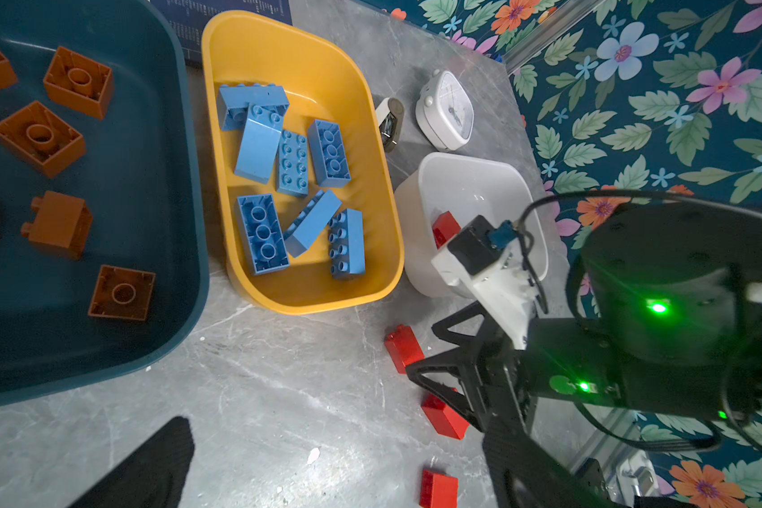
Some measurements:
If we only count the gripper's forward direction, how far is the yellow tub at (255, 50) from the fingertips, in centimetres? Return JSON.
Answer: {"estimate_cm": 27.3}
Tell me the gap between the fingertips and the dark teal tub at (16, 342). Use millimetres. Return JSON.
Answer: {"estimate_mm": 224}
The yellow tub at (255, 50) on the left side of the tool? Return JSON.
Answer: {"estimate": true}
